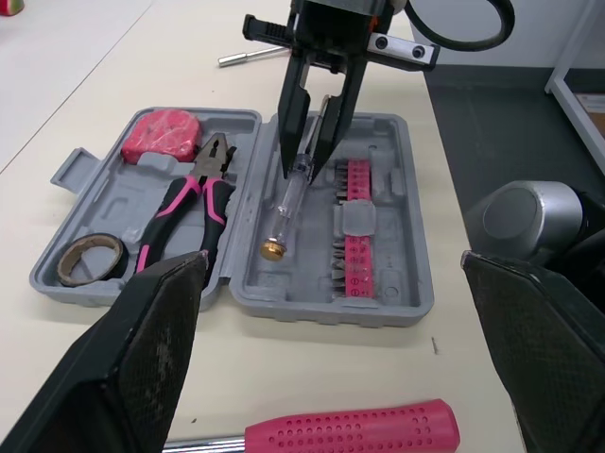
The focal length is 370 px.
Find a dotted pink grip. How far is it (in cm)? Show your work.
Position in the image: (423, 427)
Endpoints: (251, 426), (457, 426)
Span in pixels = 457 - 251 = 206 px
Physical span ≈ 9.9 cm
Depth = focal length × physical span / span in pixels = 370 × 9.9 / 206 = 17.8 cm
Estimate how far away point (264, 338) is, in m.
0.21
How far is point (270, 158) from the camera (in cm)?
29.5
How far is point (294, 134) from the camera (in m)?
0.22
